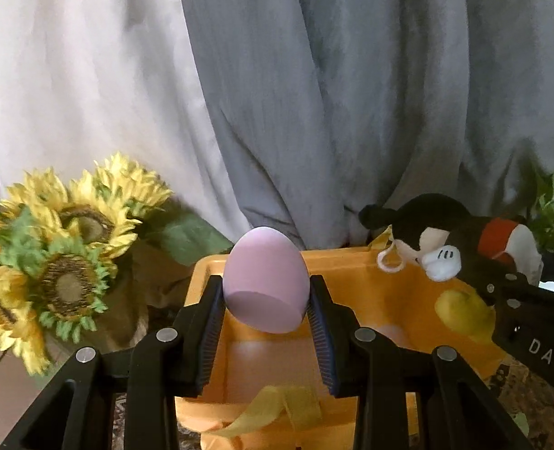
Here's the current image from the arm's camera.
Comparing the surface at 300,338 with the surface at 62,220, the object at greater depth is the surface at 300,338.
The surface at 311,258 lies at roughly 0.310 m from the camera.
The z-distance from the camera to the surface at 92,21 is 0.203 m.
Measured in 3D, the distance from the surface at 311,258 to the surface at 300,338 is 0.130 m.
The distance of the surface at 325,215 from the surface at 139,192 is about 0.219 m.
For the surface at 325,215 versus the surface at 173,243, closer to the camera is the surface at 173,243.
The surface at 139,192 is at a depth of 0.234 m.
